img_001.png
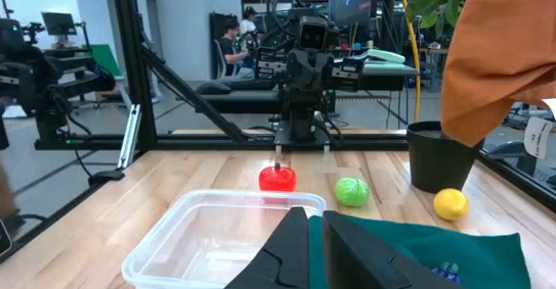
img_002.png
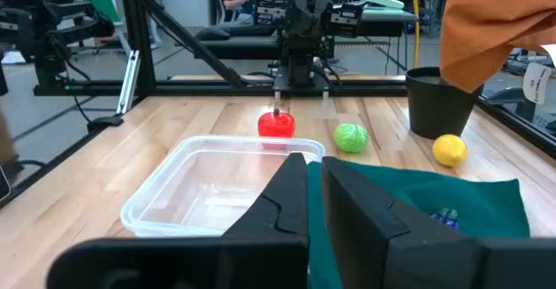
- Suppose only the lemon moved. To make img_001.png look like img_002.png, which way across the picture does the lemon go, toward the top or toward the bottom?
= toward the top
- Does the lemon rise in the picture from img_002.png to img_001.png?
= no
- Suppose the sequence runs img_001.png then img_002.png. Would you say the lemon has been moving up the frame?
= yes
